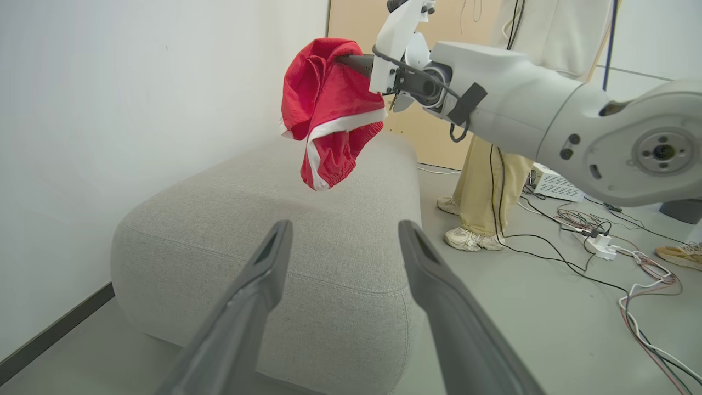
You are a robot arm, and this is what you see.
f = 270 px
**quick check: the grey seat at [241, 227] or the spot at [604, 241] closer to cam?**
The grey seat

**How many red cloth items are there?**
There is one red cloth item.

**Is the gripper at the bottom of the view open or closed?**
It's open.

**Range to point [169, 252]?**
407 mm

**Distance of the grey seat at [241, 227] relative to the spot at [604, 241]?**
1684 mm

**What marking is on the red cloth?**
The red cloth has a white stripe.

